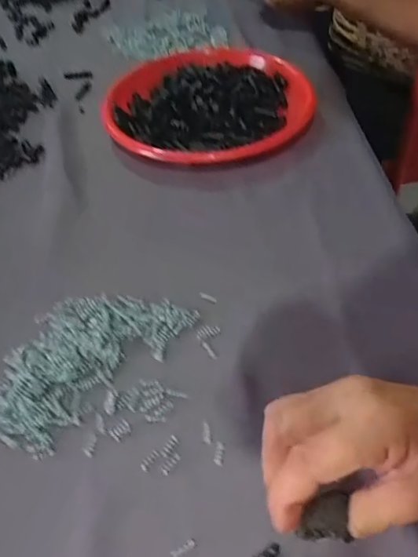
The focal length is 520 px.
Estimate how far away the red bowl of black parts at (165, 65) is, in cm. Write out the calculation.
Opposite edges: (100, 114), (315, 93)
Real size ≈ 24.0 cm
Size in the image = √((315 - 100)² + (114 - 93)²) = 216 px
Depth = focal length × real size / size in the image = 520 × 24.0 / 216 = 57.8 cm
